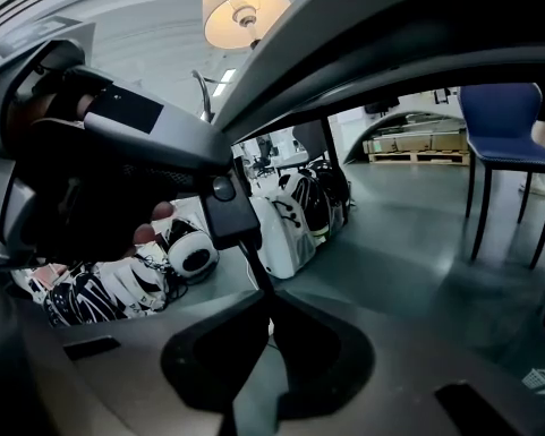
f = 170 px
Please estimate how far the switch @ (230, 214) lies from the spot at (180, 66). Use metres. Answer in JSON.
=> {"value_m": 3.806}
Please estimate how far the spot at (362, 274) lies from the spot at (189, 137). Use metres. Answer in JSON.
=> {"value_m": 0.815}
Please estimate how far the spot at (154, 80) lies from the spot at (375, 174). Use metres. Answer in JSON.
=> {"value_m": 3.910}
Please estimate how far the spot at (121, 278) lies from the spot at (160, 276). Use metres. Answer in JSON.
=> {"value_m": 0.248}
